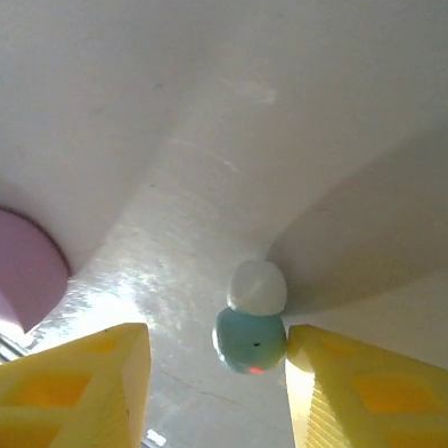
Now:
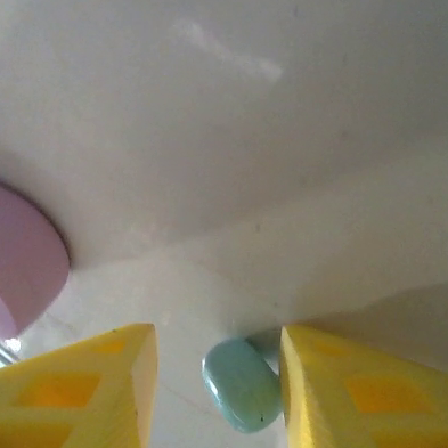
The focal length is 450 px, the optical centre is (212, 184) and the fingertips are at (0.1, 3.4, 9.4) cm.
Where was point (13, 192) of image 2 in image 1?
[16, 215]
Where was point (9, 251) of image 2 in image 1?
[9, 258]
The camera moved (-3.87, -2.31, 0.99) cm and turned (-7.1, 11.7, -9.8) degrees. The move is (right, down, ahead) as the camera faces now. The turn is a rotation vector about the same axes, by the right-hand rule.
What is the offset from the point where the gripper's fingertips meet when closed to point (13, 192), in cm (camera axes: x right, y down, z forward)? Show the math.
In image 1: (16, 215)
Lens distortion: small
With the camera's turn undone = (16, 215) rotated by (7.1, -11.7, 9.8) degrees = (-104, 113)
Shift in x = -104 - 13 = -117 px
Pixels from centre = -104 - 212 = -316 px
Depth = (focal length · move right - pixels from centre · move ahead) / shift = (450 · (-3.87) - (-316) · 0.99) / (-117) = (-1741.5 - (-312.84)) / (-117) = -1428.66 / (-117) = 12.2 cm
Right of the camera = (x - centre x) · depth / focal length = (13 - 212) · 12.2 / 450 = -5.4 cm
Down from the camera = (y - centre y) · depth / focal length = (192 - 184) · 12.2 / 450 = 0.2 cm
From the fingertips = (right, down, depth) - fingertips = (-5.4, 0.2, 12.2) - (0.1, 3.4, 9.4) = (-5.5, -3.2, 2.8) cm
Between the fingers? no
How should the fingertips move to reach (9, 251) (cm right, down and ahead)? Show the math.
In image 1: (9, 258)
Lens distortion: small
With the camera's turn undone = (9, 258) rotated by (7.1, -11.7, 9.8) degrees = (-118, 159)
Shift in x = -118 - 9 = -127 px
Pixels from centre = -118 - 212 = -330 px
Depth = (focal length · move right - pixels from centre · move ahead) / shift = (450 · (-3.87) - (-330) · 0.99) / (-127) = (-1741.5 - (-326.7)) / (-127) = -1414.8 / (-127) = 11.1 cm
Right of the camera = (x - centre x) · depth / focal length = (9 - 212) · 11.1 / 450 = -5.0 cm
Down from the camera = (y - centre y) · depth / focal length = (251 - 184) · 11.1 / 450 = 1.7 cm
From the fingertips = (right, down, depth) - fingertips = (-5.0, 1.7, 11.1) - (0.1, 3.4, 9.4) = (-5.1, -1.7, 1.7) cm
Between the fingers? no
